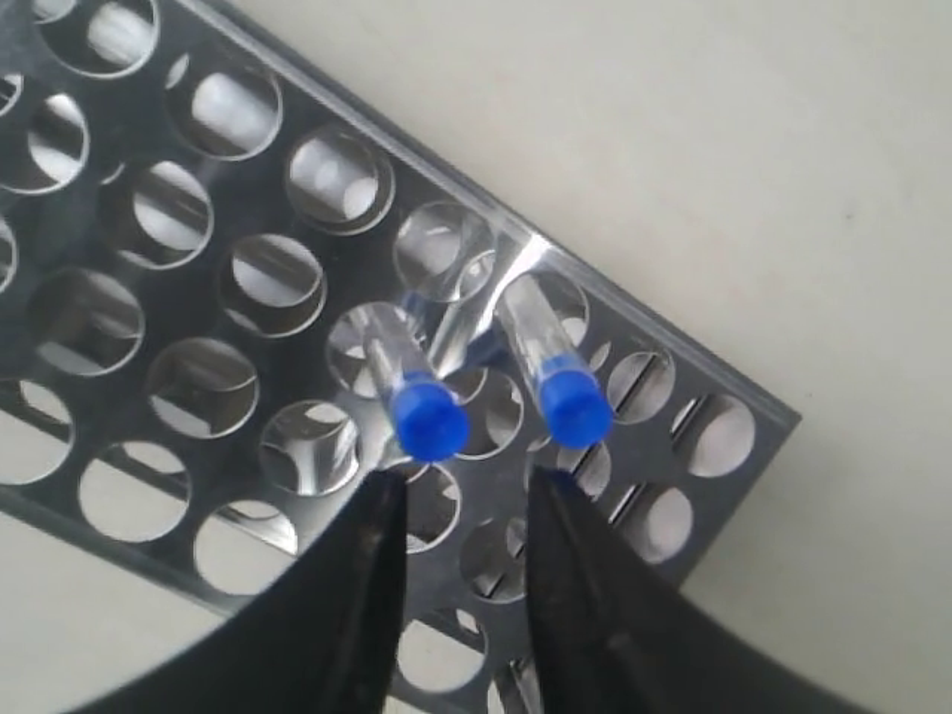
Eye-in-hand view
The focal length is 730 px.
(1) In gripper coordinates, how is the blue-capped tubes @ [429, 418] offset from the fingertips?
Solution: 0.007m to the left, 0.013m up and 0.010m forward
